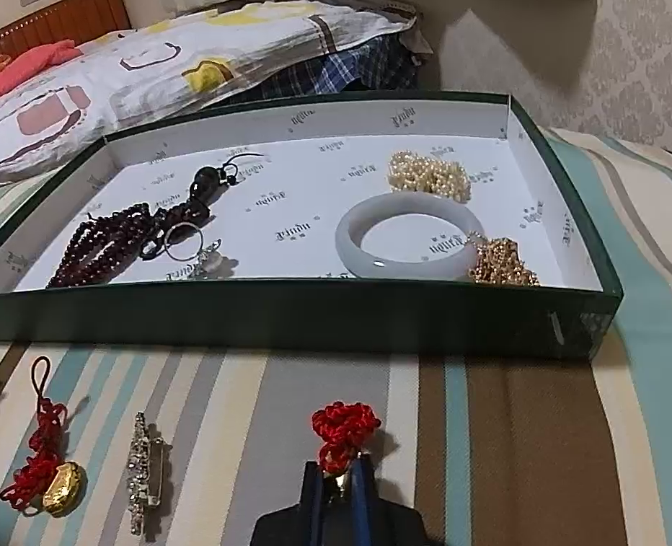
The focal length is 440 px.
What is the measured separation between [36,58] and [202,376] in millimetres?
2241

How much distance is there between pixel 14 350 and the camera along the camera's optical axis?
0.187 meters

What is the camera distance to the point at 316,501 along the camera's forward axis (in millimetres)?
91

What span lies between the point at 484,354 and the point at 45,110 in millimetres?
783

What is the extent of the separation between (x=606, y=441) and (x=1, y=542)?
22.2cm

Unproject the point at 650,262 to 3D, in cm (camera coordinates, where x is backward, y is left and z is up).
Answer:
(-18.8, -16.2, 1.4)

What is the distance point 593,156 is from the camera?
274mm

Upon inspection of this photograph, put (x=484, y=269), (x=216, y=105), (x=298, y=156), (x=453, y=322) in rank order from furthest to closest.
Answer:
(x=216, y=105), (x=298, y=156), (x=484, y=269), (x=453, y=322)

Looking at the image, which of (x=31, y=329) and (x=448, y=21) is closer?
(x=31, y=329)

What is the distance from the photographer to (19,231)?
246mm

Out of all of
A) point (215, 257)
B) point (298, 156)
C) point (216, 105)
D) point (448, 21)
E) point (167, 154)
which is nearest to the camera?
point (215, 257)

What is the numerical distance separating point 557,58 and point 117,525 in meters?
0.851

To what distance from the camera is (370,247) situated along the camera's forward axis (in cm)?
20.6

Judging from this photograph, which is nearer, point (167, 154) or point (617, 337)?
point (617, 337)

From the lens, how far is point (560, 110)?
0.701 m

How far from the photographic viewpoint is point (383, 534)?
7.7 cm

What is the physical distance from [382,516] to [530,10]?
0.837m

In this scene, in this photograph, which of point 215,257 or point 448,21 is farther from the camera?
point 448,21

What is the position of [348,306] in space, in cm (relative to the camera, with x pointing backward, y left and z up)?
(-14.3, -0.4, -1.1)

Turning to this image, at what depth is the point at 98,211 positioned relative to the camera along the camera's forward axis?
291mm

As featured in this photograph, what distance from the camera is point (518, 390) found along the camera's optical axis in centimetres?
13.9

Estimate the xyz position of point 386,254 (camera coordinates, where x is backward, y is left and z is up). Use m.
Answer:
(-0.201, -0.023, 0.008)

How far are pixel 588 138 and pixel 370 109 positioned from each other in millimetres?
230
